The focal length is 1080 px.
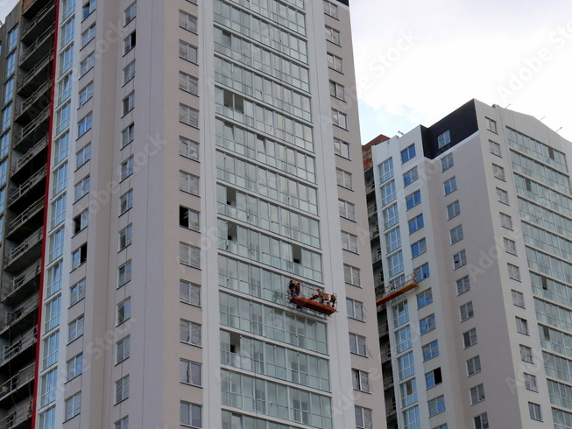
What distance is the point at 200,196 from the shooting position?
74513 millimetres

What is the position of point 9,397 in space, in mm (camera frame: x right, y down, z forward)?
(-20243, 13424, 79483)

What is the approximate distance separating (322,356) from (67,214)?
21.4 metres

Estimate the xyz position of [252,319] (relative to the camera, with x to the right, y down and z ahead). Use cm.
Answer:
(-224, 705, 7290)

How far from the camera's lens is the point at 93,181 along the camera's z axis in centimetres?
7824

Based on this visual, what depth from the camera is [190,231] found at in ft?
238

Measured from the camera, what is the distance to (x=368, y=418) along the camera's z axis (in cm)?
7534

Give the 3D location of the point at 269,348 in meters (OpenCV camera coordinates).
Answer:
(-1.12, 8.98, 72.75)

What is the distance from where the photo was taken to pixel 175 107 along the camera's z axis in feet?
251

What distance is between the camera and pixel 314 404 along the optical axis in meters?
72.9

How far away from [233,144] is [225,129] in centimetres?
124

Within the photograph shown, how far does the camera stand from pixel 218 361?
2729 inches

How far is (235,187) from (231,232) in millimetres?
3643

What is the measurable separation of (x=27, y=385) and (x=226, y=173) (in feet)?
67.9

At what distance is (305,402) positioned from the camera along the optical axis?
238 feet

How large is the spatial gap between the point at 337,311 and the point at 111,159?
19.7m

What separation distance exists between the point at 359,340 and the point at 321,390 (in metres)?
6.02

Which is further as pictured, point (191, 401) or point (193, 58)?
point (193, 58)

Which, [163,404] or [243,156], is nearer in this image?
[163,404]

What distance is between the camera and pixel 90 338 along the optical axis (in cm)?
7211
